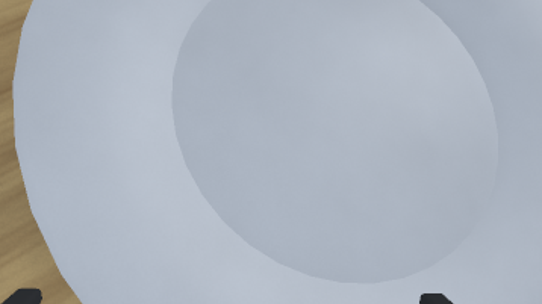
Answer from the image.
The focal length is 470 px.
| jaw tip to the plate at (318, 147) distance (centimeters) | 9.0 |
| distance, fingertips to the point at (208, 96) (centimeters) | 9.3 |
